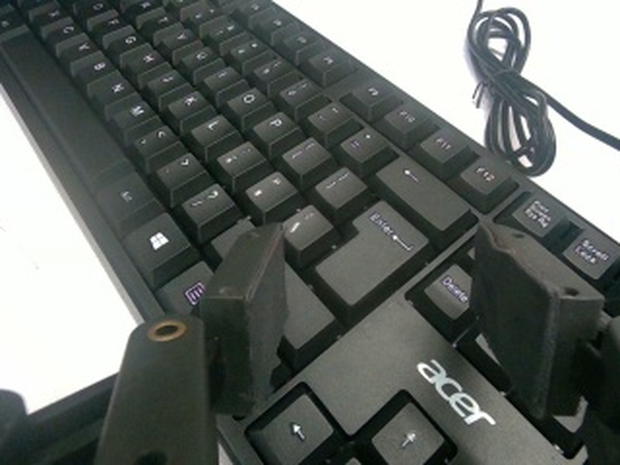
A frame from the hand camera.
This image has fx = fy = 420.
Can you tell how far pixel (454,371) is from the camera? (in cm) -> 11.1 centimetres.
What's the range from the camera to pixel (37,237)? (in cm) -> 16.5 centimetres.
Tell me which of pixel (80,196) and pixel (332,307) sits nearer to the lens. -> Pixel (332,307).
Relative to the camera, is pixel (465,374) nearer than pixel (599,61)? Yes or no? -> Yes.
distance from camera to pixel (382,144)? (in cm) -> 15.1 centimetres.
